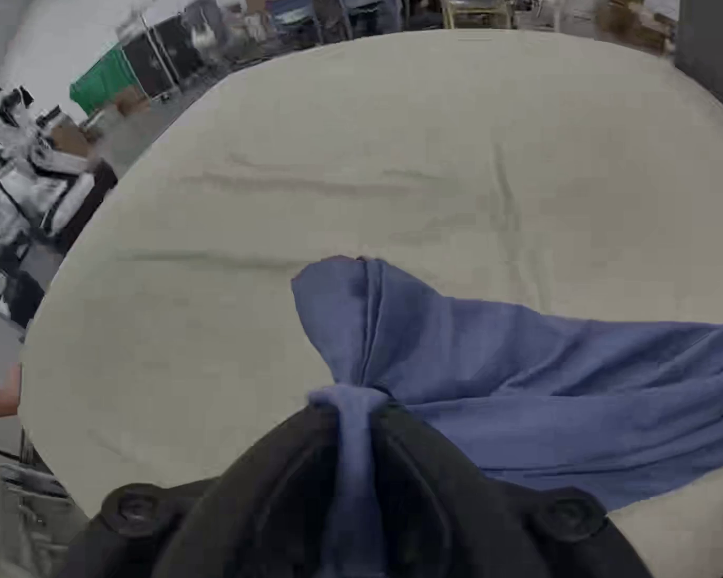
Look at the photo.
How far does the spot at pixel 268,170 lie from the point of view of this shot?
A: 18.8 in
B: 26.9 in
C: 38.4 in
A
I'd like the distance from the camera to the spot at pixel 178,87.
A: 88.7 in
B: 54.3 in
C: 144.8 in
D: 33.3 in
C
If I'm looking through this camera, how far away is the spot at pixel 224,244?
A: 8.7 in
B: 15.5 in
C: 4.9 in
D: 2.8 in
B
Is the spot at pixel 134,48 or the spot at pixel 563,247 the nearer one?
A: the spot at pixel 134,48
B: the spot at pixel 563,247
B
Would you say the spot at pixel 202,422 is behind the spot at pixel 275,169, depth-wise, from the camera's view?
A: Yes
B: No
B
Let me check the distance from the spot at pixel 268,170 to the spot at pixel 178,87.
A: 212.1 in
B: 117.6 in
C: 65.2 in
A
